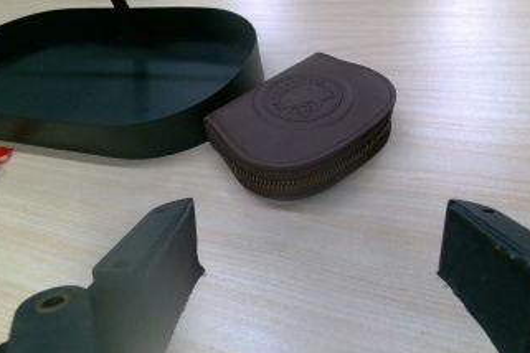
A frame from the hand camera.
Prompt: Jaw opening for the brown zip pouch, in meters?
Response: About 0.108m

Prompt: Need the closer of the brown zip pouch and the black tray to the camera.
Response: The brown zip pouch

